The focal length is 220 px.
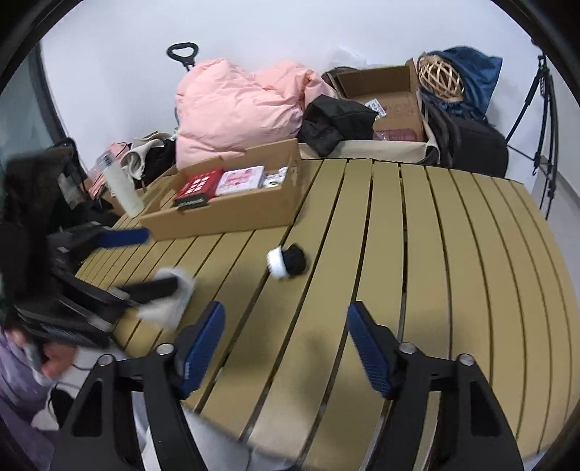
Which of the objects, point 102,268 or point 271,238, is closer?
point 271,238

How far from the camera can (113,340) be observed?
0.871 ft

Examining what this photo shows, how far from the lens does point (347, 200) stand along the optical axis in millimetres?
362

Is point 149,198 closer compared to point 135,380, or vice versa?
point 135,380

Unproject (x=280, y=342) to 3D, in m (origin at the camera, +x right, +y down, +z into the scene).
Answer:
(-0.007, 0.104, 0.224)

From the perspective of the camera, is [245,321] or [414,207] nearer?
[245,321]

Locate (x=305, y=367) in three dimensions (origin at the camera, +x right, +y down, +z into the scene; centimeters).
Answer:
(1.9, 12.1, 19.8)

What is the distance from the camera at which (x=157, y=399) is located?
0.046 m

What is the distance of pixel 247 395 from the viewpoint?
0.187 metres

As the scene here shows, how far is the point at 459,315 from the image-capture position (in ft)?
0.599

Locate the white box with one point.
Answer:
(167, 301)

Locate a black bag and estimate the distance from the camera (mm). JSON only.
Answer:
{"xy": [337, 121], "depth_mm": 445}

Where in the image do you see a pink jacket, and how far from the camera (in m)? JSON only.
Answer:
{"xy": [236, 105], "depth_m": 0.477}

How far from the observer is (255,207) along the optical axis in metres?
0.329

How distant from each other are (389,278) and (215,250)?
265mm

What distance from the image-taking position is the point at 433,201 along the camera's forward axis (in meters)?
0.311

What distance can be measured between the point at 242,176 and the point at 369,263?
334mm

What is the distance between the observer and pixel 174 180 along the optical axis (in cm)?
49.3

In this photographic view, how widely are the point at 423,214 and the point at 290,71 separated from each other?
0.744 meters

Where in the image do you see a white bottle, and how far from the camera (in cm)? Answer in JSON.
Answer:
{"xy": [121, 183], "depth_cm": 49.6}

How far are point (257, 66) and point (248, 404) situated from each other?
1116mm
